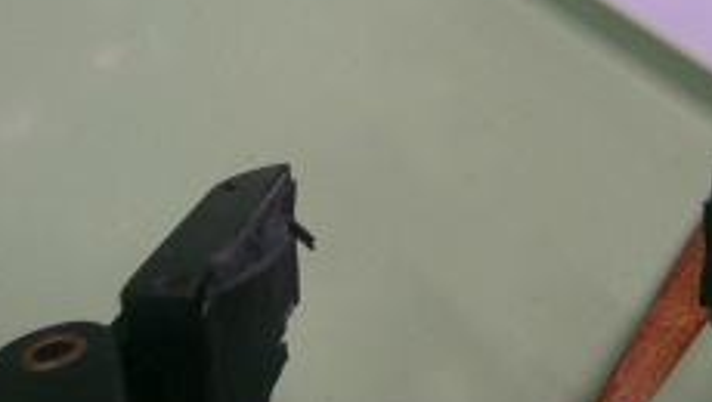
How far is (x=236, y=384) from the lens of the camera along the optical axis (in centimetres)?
7.6

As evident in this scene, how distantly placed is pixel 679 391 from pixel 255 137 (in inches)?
5.10

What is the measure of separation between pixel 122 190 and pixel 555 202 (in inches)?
4.65

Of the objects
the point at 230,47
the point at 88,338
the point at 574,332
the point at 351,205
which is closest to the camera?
the point at 88,338

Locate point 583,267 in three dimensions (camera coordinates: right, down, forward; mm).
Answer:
(59, 17, 169)

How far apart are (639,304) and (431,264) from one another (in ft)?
0.17

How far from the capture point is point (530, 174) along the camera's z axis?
0.18 meters

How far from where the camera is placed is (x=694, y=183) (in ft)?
0.57

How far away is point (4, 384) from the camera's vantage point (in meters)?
0.07

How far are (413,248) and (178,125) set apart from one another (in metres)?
0.08

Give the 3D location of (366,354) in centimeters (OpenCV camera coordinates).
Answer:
(0.3, 3.7, 16.6)

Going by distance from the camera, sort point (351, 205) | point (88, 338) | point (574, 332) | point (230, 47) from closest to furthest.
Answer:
1. point (88, 338)
2. point (574, 332)
3. point (351, 205)
4. point (230, 47)

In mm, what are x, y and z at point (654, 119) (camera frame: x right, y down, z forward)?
(86, -24, 184)

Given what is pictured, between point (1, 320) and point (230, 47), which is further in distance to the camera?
point (230, 47)

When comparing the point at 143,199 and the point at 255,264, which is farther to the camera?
the point at 143,199

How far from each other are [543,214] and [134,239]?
108mm

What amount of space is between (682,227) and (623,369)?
0.04 meters

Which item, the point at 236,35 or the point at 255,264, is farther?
the point at 236,35

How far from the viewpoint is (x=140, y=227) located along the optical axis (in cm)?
18.8

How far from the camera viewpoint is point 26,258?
188mm

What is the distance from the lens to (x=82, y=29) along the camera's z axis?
21.9 centimetres

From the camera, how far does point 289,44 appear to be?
208 mm

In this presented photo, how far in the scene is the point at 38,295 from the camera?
0.600 feet
